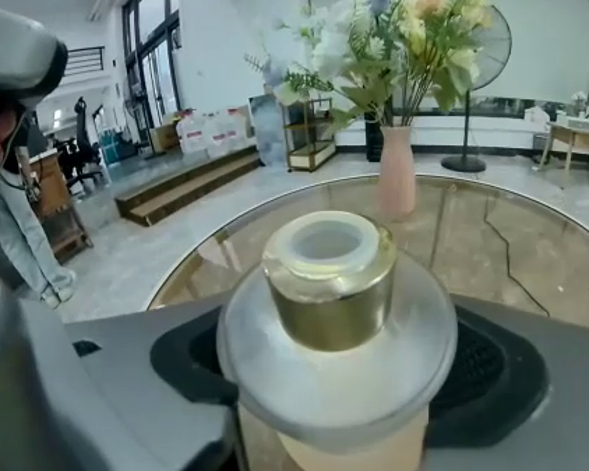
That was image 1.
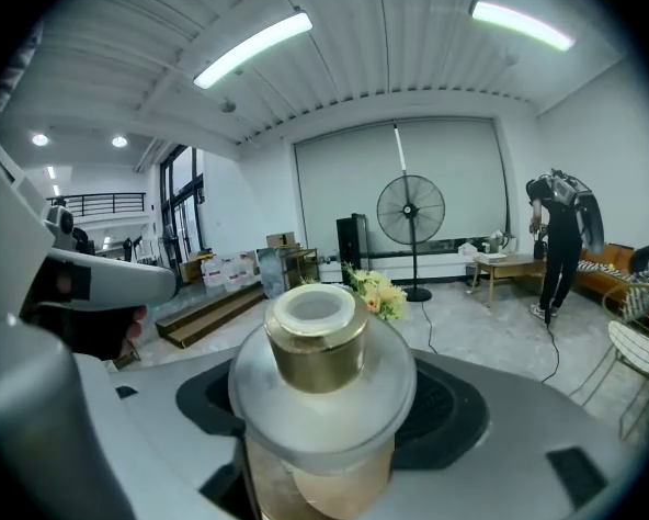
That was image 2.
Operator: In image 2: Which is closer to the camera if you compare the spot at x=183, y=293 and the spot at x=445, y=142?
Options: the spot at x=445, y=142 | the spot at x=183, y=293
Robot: the spot at x=445, y=142
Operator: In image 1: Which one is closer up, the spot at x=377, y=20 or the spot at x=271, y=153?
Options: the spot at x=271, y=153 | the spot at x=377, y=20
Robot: the spot at x=377, y=20
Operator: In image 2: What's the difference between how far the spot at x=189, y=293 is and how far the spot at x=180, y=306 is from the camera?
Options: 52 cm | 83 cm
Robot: 52 cm
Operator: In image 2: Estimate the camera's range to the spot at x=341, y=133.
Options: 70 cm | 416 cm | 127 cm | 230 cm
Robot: 230 cm
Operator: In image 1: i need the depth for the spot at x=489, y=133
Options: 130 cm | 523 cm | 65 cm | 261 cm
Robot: 130 cm
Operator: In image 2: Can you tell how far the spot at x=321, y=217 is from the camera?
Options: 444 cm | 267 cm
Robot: 267 cm
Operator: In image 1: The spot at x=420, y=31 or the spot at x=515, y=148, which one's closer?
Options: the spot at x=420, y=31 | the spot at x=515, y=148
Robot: the spot at x=420, y=31
